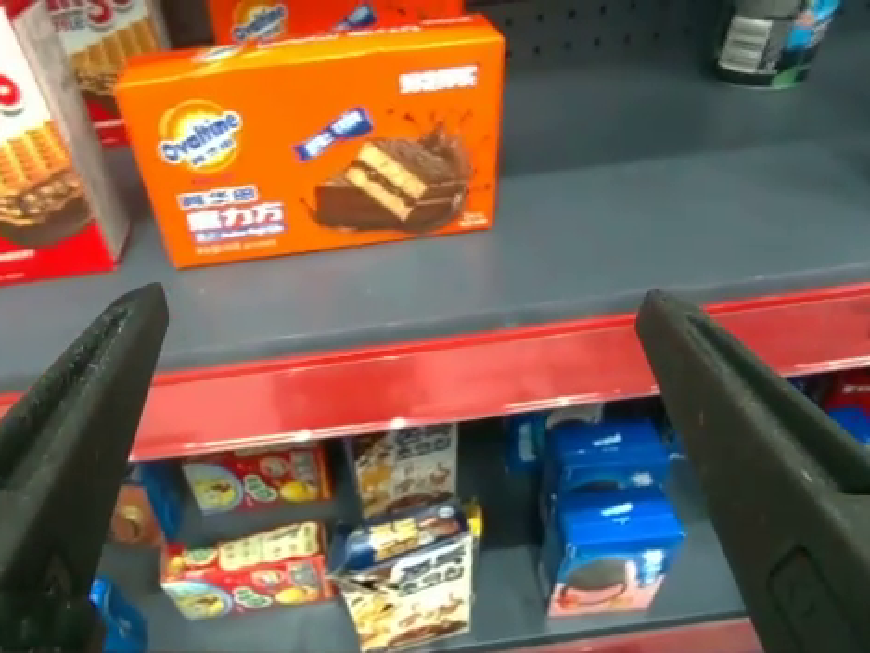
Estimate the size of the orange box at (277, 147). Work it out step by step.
Real span ≈ 17.0 cm
Endpoints: (140, 164), (497, 121)
Apparent span = √((497 - 140)² + (164 - 121)²) = 360 px
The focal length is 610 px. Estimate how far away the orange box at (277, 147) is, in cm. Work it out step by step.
Distance = focal length × real span / apparent span = 610 × 17.0 / 360 = 28.8 cm
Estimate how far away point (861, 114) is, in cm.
40.1
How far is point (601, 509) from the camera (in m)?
0.51
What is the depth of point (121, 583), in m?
0.61
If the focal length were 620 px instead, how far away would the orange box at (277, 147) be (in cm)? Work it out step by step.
Distance = focal length × real span / apparent span = 620 × 17.0 / 360 = 29.3 cm
